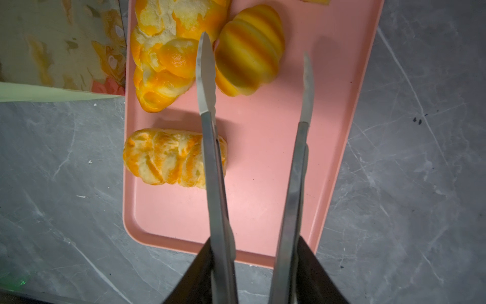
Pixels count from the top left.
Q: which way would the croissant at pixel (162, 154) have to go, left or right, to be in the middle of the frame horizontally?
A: right
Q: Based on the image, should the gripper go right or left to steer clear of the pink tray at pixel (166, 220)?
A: right
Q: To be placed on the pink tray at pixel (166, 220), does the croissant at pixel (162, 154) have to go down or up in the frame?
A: down
